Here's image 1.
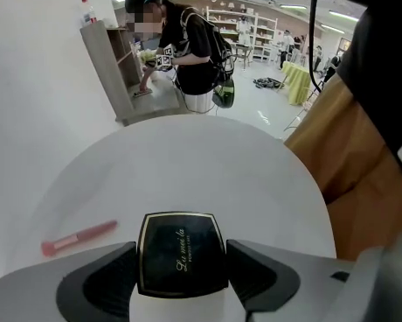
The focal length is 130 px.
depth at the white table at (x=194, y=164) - 6.8 inches
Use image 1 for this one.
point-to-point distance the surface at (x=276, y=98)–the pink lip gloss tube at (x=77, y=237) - 130.1 inches
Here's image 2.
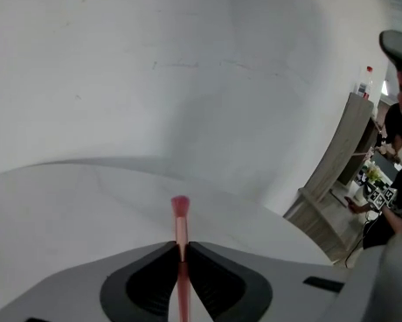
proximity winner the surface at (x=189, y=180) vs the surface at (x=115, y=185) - the surface at (x=115, y=185)
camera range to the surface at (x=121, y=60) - 7.3 inches
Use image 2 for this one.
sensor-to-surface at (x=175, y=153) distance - 13.0 inches
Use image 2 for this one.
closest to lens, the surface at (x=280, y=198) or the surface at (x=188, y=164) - the surface at (x=188, y=164)
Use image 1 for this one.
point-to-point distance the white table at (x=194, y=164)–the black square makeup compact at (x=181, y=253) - 4.3 inches
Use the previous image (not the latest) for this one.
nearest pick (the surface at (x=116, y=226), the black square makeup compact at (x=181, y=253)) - the black square makeup compact at (x=181, y=253)
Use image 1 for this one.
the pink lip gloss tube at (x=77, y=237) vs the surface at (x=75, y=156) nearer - the pink lip gloss tube at (x=77, y=237)
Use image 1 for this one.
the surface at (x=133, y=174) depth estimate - 6.2 inches
